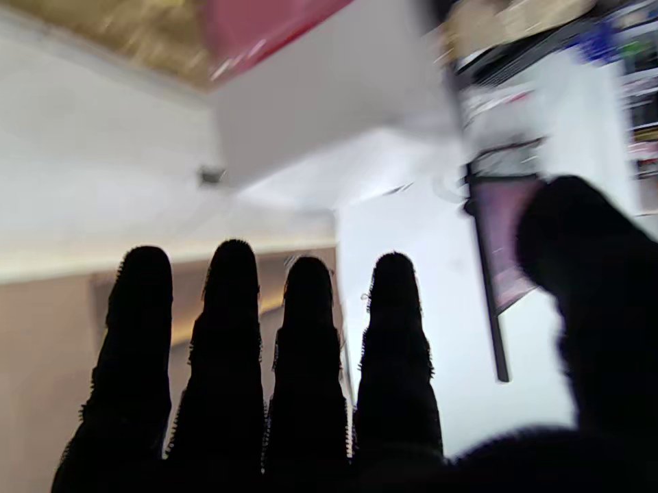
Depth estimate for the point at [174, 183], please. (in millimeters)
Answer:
About 592 mm.
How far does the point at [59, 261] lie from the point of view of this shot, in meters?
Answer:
0.42 m or so.
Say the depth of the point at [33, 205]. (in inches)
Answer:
About 16 in.
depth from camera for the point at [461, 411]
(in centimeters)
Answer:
The camera is 140 cm from the point at [461, 411].
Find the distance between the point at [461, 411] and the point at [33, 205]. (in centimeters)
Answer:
Around 145 cm.
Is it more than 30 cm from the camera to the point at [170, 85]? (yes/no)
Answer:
yes
